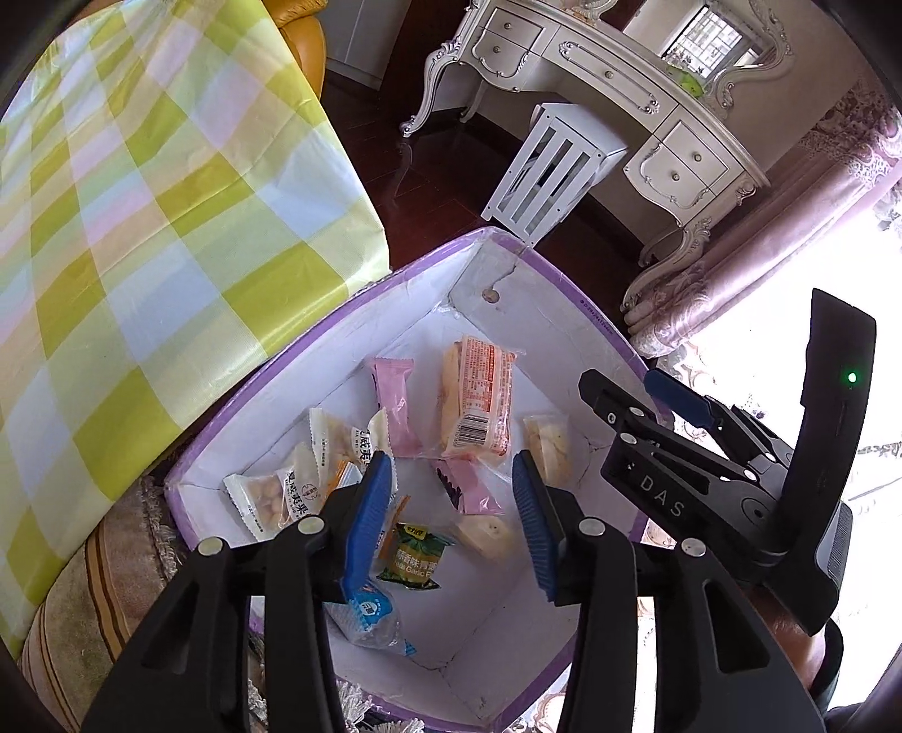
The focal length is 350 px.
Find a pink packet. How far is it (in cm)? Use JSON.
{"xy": [389, 372], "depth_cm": 28.5}
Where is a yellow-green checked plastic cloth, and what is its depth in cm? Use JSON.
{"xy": [186, 210], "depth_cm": 14.9}
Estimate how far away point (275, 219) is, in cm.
17.0
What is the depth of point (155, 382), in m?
0.12
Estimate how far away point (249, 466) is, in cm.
23.2
